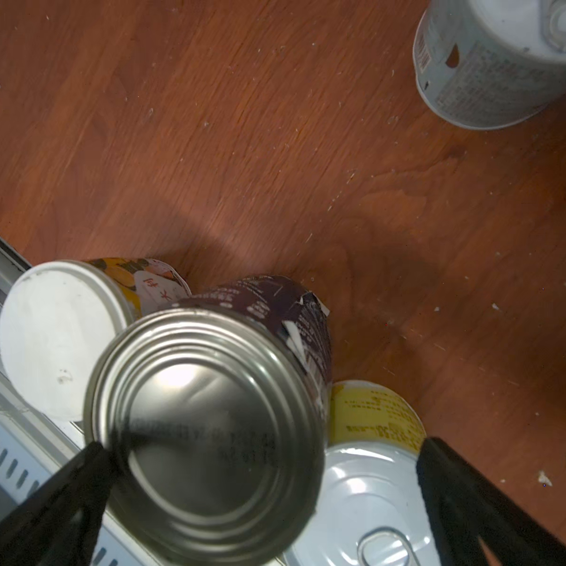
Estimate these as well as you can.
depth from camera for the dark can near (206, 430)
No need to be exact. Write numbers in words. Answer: three inches
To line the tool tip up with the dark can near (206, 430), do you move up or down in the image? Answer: up
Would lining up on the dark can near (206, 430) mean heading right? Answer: no
